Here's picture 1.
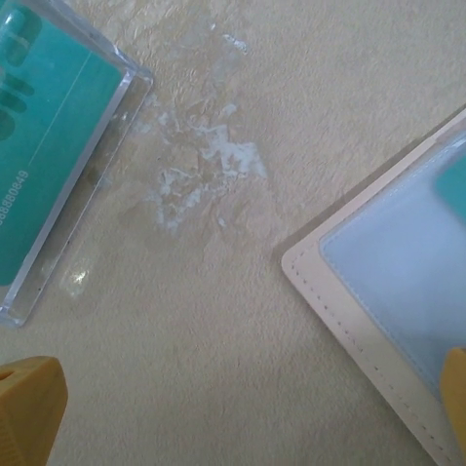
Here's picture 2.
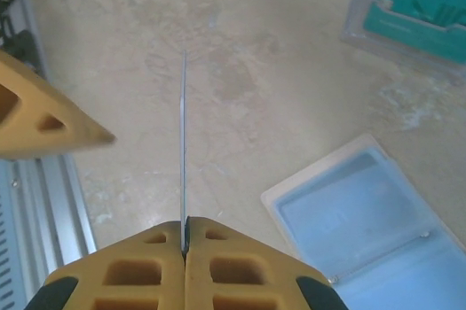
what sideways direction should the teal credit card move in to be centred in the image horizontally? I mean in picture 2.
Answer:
Left.
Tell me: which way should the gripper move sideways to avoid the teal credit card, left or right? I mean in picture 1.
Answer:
Right.
